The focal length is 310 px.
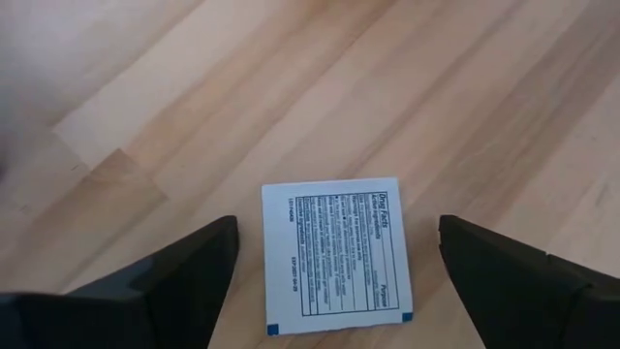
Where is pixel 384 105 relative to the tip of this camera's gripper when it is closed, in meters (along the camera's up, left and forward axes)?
(0.045, -0.015, 0.002)

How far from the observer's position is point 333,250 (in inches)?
3.99

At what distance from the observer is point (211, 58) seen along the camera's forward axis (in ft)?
0.36

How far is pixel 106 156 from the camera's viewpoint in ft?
0.34

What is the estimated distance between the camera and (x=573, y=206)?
0.11 m

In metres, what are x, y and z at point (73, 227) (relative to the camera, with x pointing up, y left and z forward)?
(-0.016, 0.076, 0.099)

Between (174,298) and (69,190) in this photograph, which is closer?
(174,298)

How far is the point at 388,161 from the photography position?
10.8 centimetres

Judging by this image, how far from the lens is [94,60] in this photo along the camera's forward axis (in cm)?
10.8

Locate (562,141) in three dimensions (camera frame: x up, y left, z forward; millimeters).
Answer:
(13, -91, 113)

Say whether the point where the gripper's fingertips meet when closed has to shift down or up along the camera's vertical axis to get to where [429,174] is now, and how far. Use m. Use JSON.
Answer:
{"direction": "up", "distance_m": 0.020}

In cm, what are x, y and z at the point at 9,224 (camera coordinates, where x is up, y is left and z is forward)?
(-1.5, 9.6, 9.8)

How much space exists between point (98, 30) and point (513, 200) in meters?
0.16

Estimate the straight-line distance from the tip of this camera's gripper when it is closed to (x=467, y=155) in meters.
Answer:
0.05

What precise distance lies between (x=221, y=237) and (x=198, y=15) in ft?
0.27

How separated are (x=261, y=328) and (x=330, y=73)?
88mm

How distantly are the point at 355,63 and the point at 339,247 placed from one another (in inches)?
2.58

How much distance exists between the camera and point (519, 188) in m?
0.11

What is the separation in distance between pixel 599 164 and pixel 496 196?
0.04 meters

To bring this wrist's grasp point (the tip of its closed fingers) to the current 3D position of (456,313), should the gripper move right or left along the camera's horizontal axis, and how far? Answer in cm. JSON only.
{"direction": "right", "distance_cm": 3.7}

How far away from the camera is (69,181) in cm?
10.1

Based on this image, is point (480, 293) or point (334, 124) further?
point (334, 124)

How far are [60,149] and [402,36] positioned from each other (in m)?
0.13

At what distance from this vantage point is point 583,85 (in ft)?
0.38

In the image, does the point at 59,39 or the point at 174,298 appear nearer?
the point at 174,298
